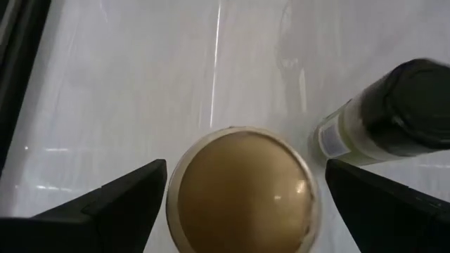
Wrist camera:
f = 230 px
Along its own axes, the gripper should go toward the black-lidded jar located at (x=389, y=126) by 0.07 meters right and 0.02 meters up.
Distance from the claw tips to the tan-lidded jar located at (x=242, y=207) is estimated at 0.03 meters.
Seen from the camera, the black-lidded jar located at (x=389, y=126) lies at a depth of 0.11 meters.
